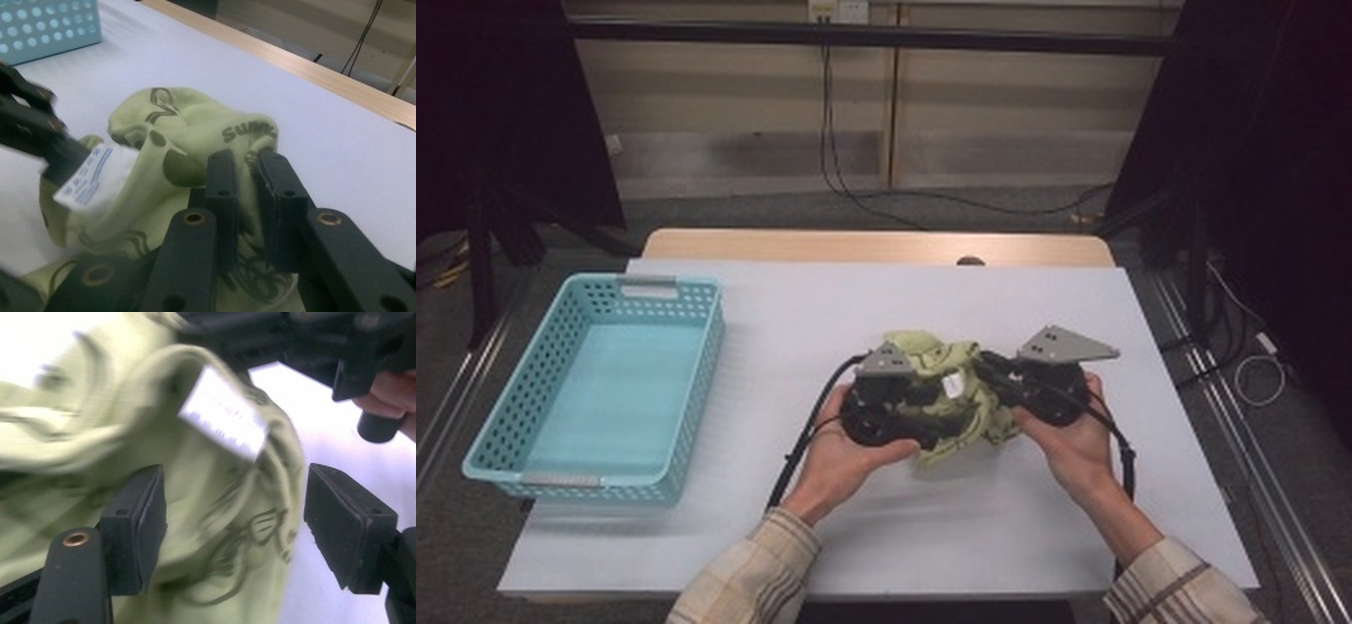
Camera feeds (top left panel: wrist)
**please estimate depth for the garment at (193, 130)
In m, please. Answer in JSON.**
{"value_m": 0.11}

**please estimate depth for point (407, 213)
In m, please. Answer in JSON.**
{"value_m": 0.22}

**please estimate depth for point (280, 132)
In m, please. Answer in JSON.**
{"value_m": 0.29}

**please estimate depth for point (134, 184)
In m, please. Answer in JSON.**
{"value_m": 0.10}

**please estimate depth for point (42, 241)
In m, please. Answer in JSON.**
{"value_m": 0.19}

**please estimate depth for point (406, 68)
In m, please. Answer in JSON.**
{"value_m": 1.17}

